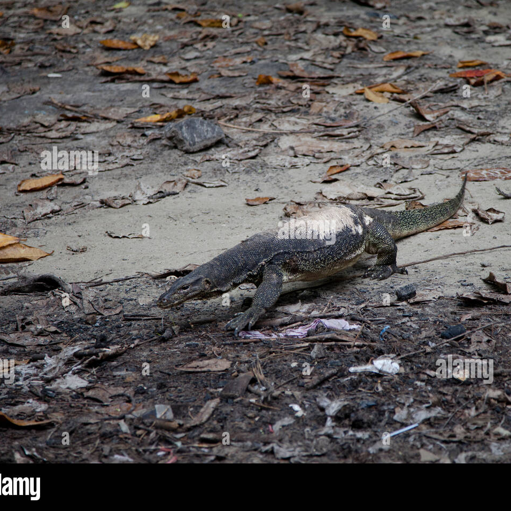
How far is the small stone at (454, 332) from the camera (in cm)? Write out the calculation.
Edges: (440, 336), (465, 327)
Actual size ≈ 18.9 cm
Size in the image = sqrt((465 - 440)^2 + (336 - 327)^2) = 27 px
Focal length ≈ 570 px
Distance = focal length * actual size / size in the image = 570 * 18.9 / 27 = 399.0 cm
